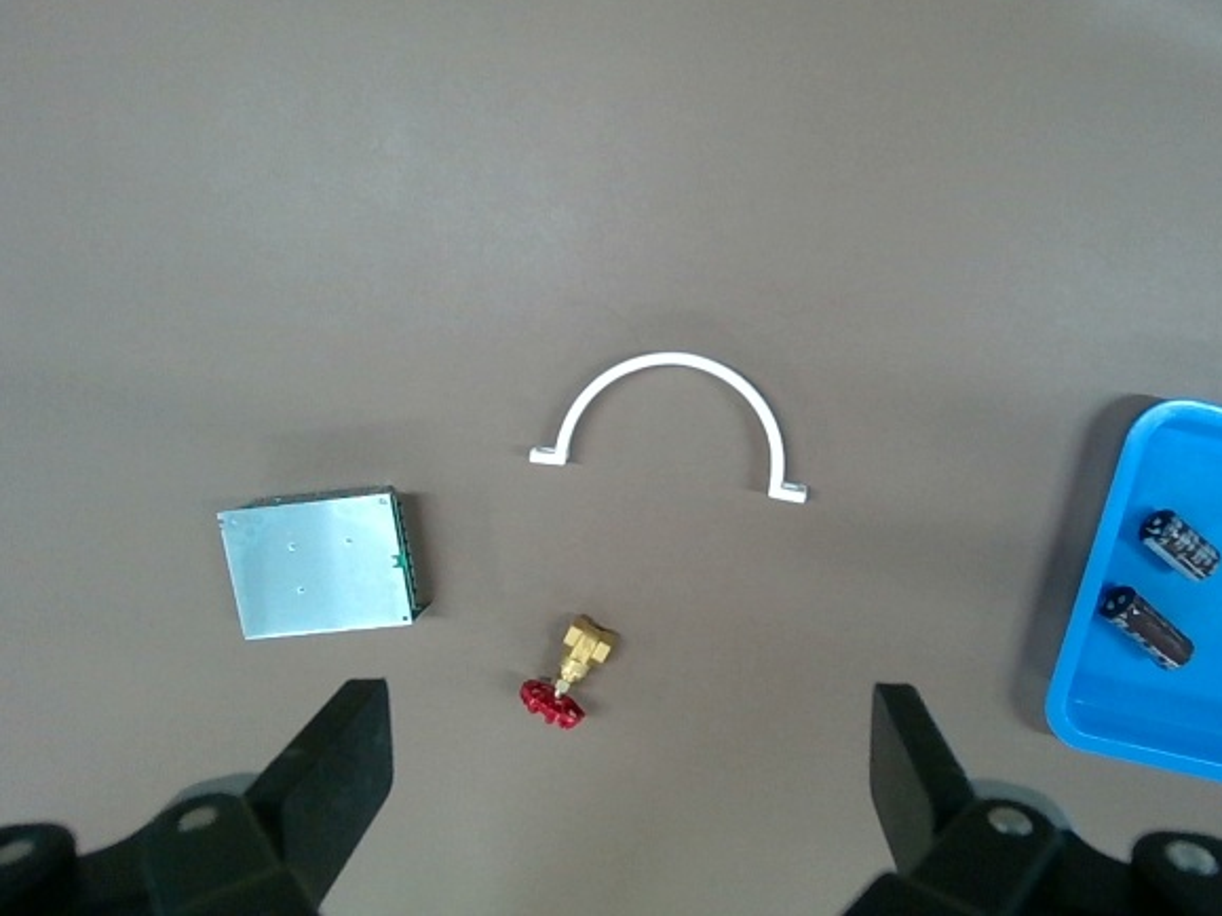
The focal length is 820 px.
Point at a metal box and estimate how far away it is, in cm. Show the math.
Location: (321, 562)
Opposite edges: (230, 573), (411, 553)
Apparent span = √((411 − 230)² + (573 − 553)²) = 182 px
Real span ≈ 13.5 cm
Distance from the camera = focal length × real span / apparent span = 820 × 13.5 / 182 = 60.8 cm
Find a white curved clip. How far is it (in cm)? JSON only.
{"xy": [545, 456], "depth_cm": 58.1}
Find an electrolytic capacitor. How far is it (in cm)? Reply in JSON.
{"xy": [1123, 608], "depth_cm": 57.5}
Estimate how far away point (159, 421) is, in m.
0.615
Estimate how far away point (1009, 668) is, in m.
0.614
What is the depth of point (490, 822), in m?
0.651
